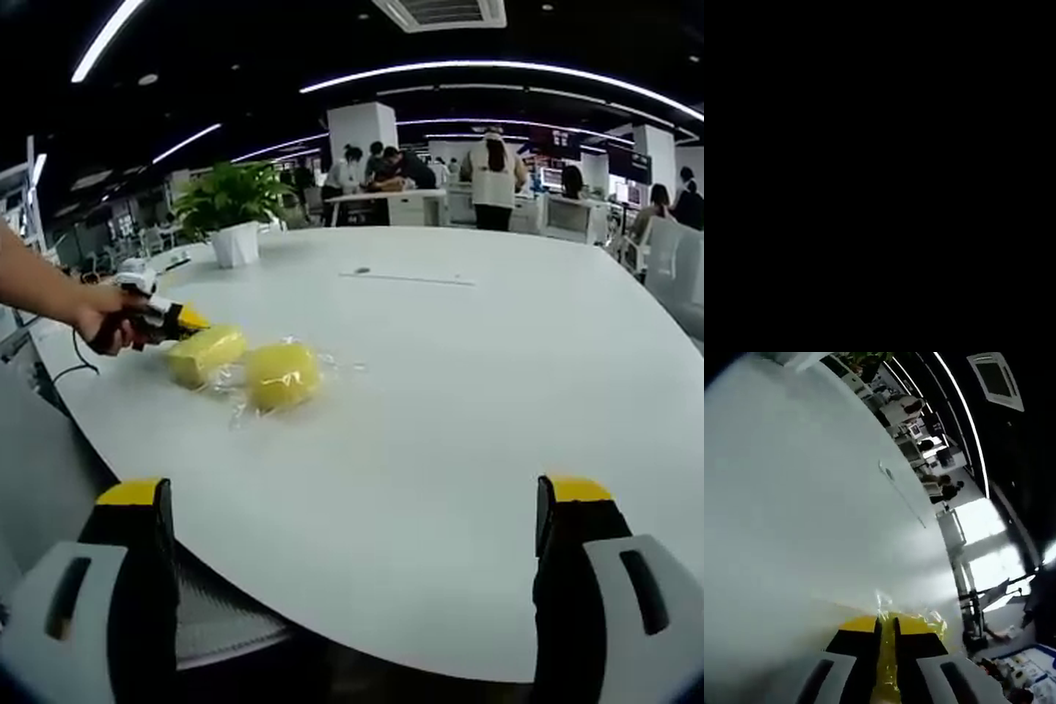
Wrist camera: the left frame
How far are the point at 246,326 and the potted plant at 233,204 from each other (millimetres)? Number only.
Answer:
482
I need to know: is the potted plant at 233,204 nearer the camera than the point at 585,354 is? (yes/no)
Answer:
No.
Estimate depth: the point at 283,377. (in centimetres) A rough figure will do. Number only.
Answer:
30
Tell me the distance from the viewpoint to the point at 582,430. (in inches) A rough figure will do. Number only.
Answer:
9
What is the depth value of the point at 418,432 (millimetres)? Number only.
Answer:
265
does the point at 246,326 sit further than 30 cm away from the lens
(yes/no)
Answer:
Yes.
